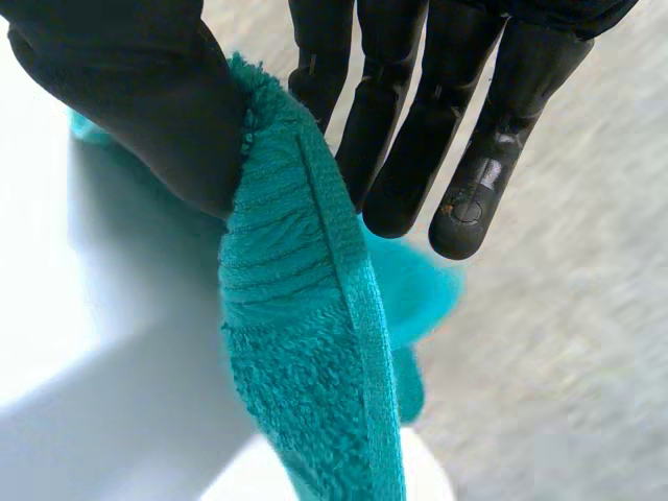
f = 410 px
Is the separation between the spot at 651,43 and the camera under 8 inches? No
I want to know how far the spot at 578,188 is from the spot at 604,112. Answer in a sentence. Measured in 3D, the distance from the spot at 578,188 to the spot at 604,112 is 3.7 inches.
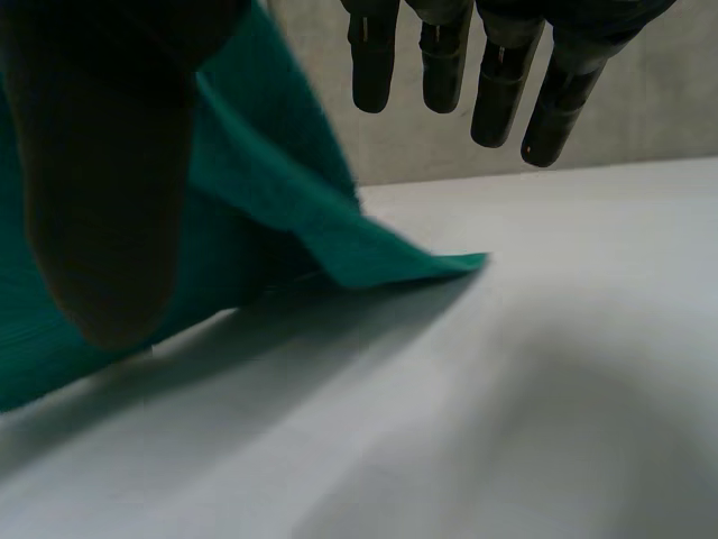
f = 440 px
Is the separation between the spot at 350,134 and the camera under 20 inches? No
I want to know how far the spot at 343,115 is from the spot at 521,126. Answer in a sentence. Measured in 3D, the distance from the spot at 343,115 to the spot at 521,126 is 12.9 inches.
